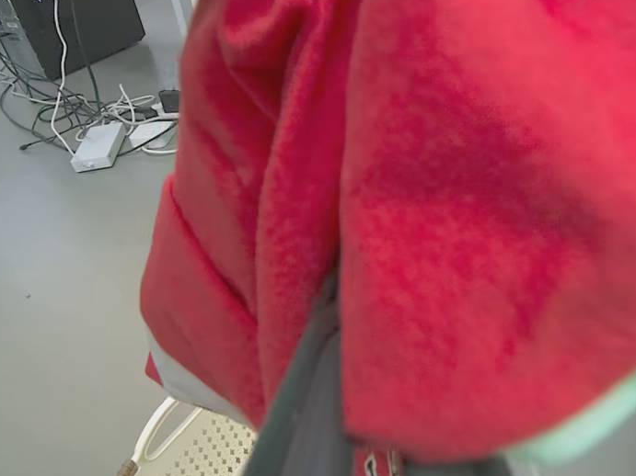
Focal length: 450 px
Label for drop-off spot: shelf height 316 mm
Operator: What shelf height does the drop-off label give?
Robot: The label gives a shelf height of 316 mm.
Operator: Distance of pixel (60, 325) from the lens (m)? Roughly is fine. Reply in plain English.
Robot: Pixel (60, 325) appears at a camera distance of 0.82 meters.
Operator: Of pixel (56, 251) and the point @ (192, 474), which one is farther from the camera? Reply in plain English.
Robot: Of the point @ (192, 474) and pixel (56, 251), the camera is farther from pixel (56, 251).
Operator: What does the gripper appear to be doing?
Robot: Handling a piece of red fabric
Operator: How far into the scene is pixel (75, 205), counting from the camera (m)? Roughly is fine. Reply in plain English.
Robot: The z-distance from the camera to pixel (75, 205) is 1.09 meters.
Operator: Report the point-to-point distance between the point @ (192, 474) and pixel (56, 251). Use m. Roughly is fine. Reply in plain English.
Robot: The real-world distance between the point @ (192, 474) and pixel (56, 251) is approximately 0.65 meters.
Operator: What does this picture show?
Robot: It shows a close-up of soft red cloth at a dark gripper, above a grey floor with cables in the background.
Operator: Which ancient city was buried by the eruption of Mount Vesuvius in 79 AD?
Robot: Pompeii was buried by that eruption, along with nearby towns such as Herculaneum.
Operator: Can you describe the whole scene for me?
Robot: A large piece of soft red fabric fills most of the view, with a dark gripper reaching up to it from the bottom. Below it is part of a cream-coloured object with a pattern of small holes. In the background, a tangle of cables, a white box and a dark box sit on a grey floor.
